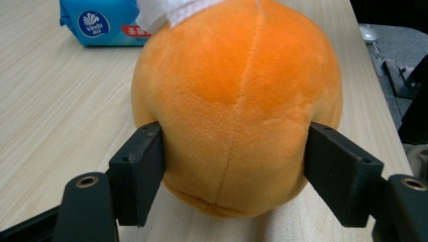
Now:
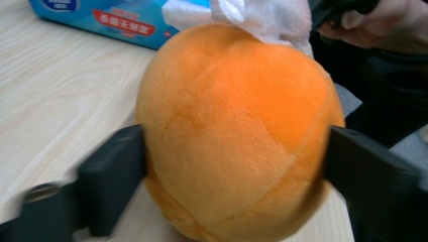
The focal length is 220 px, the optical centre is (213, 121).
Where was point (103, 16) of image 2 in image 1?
[130, 29]
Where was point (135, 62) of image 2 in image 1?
hidden
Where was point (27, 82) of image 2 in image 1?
[87, 101]
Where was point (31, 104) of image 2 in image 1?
[93, 118]
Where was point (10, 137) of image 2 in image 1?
[84, 147]
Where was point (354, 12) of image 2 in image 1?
out of view
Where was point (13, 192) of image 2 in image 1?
hidden
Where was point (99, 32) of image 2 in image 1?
[131, 44]
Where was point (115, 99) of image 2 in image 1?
hidden
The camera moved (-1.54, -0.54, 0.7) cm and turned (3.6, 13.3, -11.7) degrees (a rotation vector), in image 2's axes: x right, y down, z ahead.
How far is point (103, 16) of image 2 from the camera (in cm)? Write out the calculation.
Same point in image 1: (130, 29)
Lens distortion: small
With the camera's turn undone = (130, 29) rotated by (-3.6, -13.3, 11.7) degrees = (91, 14)
Parallax in x = 91 - 103 = -12 px
Pixels from centre = 91 - 213 = -122 px
Depth = (focal length × move right - pixels from centre × move ahead) / parallax = (220 × (-1.54) - (-122) × 0.7) / (-12) = (-338.8 - (-85.4)) / (-12) = -253.4 / (-12) = 21.1 cm
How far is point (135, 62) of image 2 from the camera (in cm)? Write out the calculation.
Same point in image 1: hidden, so can't triangulate
Depth by eye ≈ 22.8 cm
